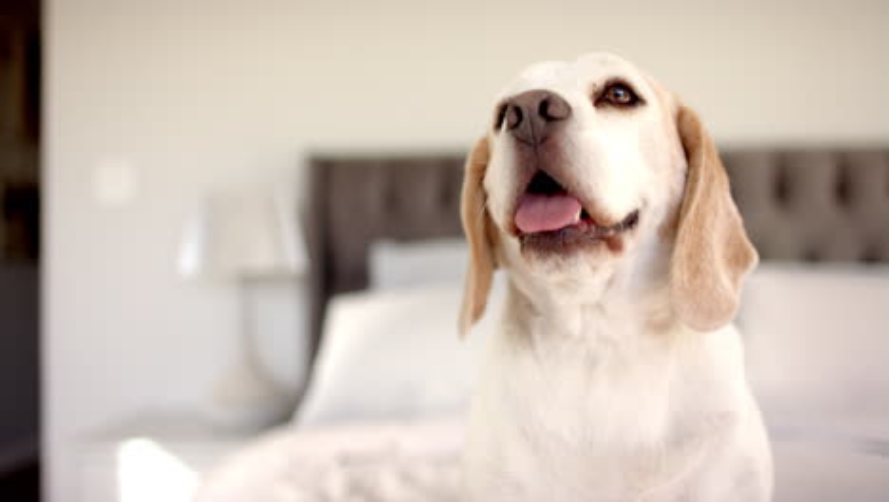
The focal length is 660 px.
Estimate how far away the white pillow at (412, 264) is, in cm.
180.8
